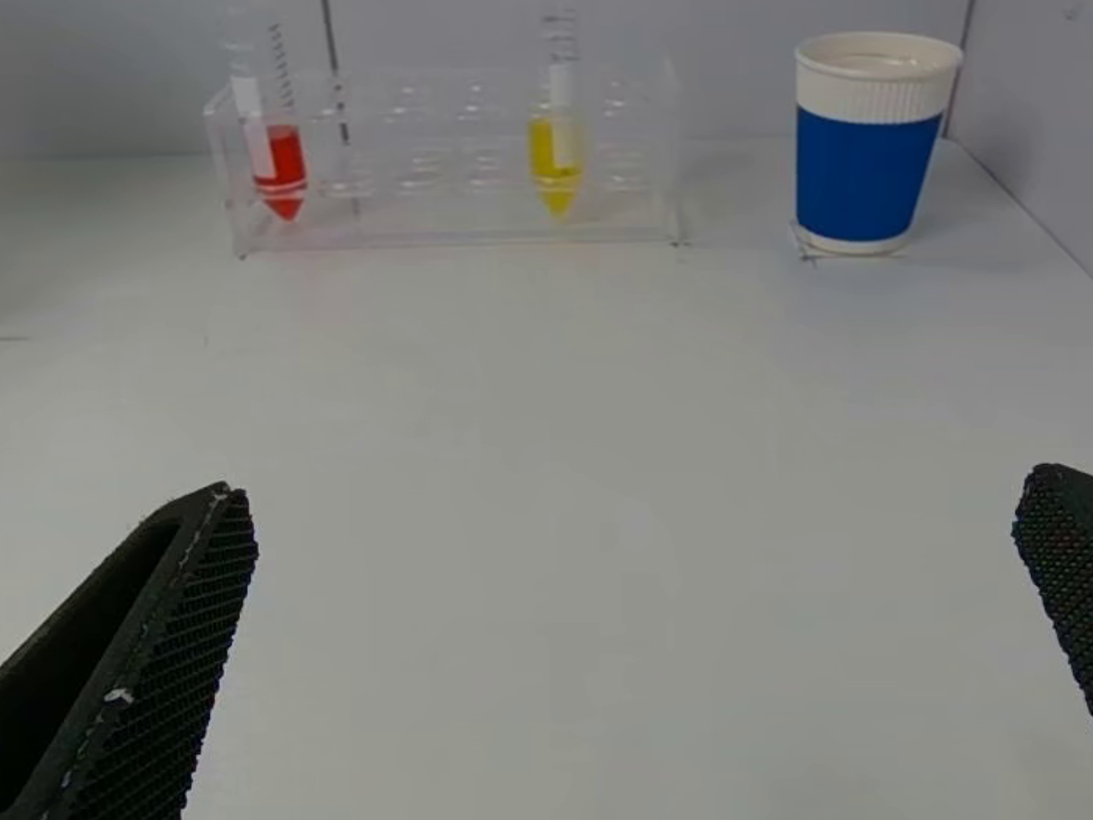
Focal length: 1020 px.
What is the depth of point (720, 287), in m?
0.490
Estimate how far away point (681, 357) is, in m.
0.438
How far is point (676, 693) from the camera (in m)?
0.285
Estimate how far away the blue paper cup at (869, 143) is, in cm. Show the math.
True size ≈ 6.3 cm
Edges: (798, 143), (933, 144)
Size in pixels = √((933 − 798)² + (144 − 143)²) = 135 px
Depth = focal length × true size ÷ size in pixels = 1020 × 6.3 ÷ 135 = 47.6 cm
